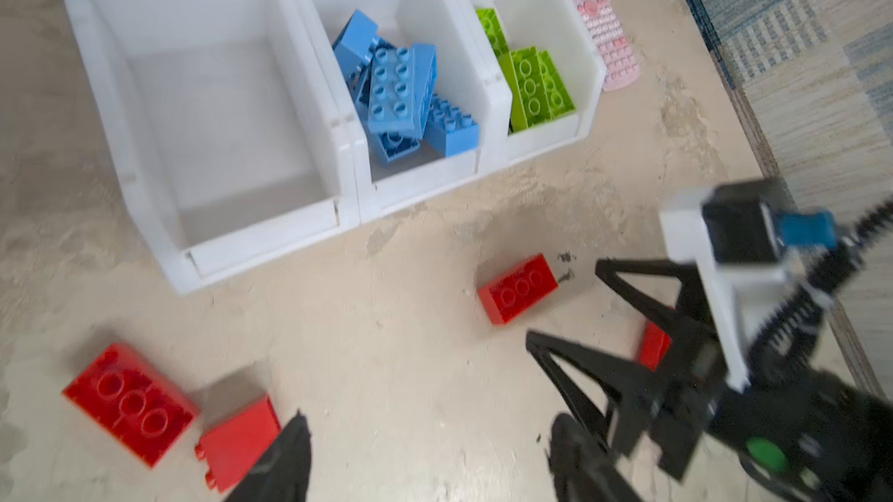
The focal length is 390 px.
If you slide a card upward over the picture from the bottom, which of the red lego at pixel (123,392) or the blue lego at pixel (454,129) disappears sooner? the red lego
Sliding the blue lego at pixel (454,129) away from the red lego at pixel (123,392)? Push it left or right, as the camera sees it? right
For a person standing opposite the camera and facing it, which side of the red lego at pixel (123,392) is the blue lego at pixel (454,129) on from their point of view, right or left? left
